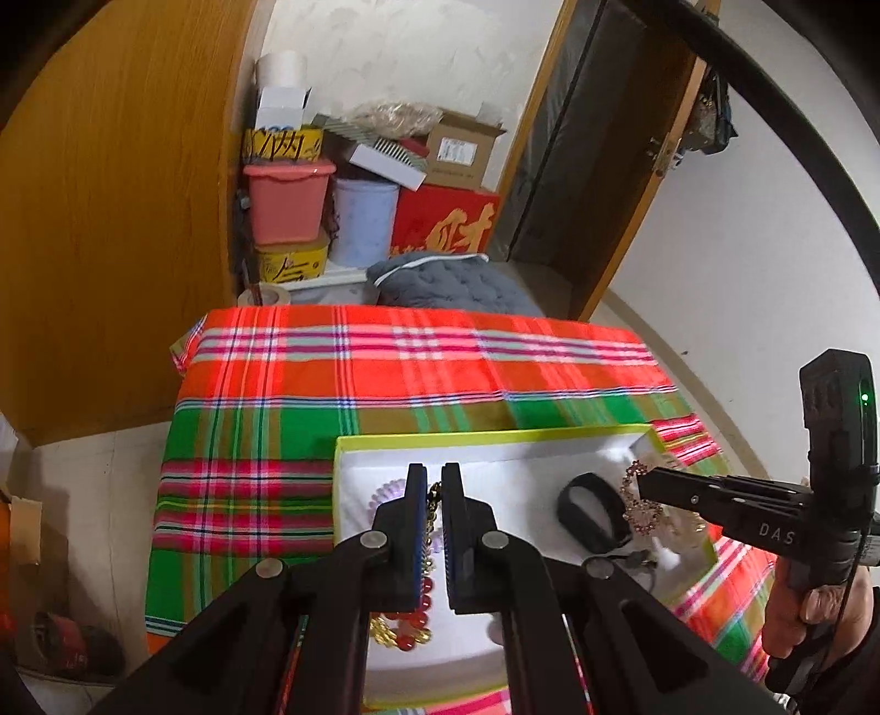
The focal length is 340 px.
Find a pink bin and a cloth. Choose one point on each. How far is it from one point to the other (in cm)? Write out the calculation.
Pink bin: pixel (285, 192), depth ≈ 62.4 cm
Cloth: pixel (417, 279), depth ≈ 82.5 cm
Difference across the image ≈ 34.0 cm
Depth difference = 82.5 - 62.4 = 20.1 cm
Distance = √(difference across the image² + depth difference²) = √(34.0² + 20.1²) = 39.5 cm
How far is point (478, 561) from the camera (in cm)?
7.5
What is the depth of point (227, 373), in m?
0.234
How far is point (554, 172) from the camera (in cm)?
148.9
